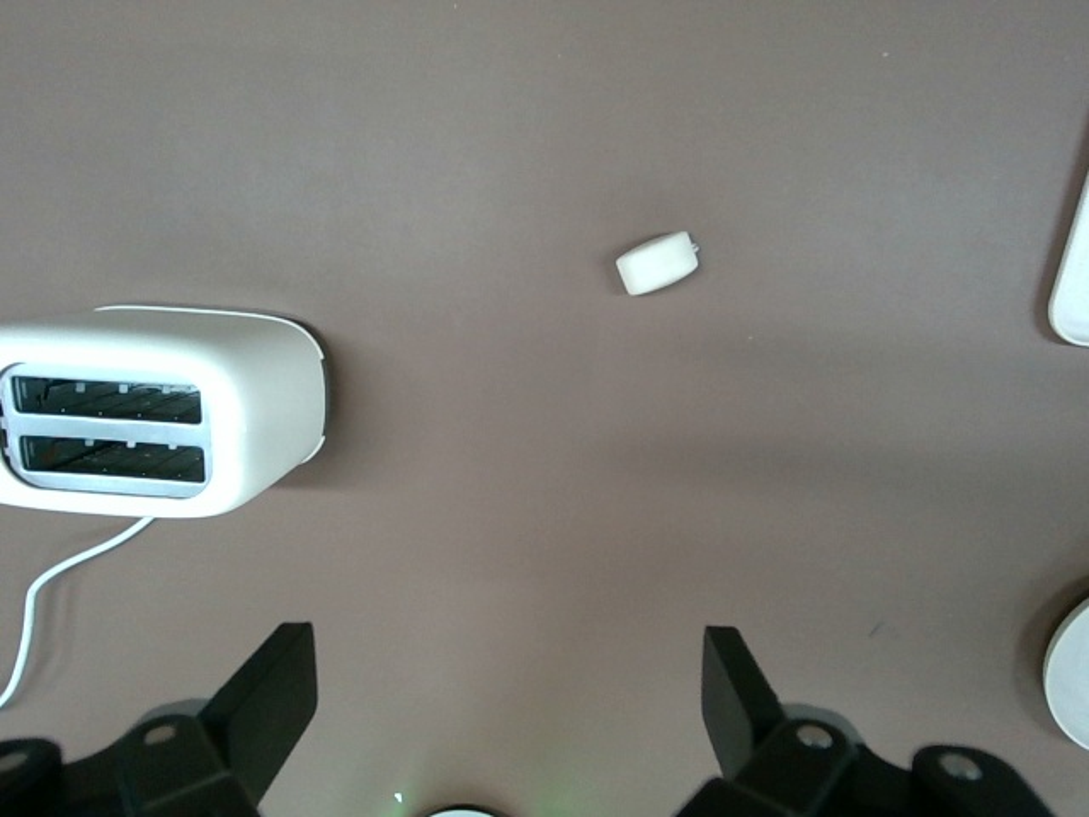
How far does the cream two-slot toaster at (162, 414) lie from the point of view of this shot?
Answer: 46.9cm
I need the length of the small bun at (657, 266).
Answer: 6.7cm
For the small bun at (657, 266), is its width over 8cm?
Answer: no
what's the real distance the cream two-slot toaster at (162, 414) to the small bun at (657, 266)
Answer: 38.9cm
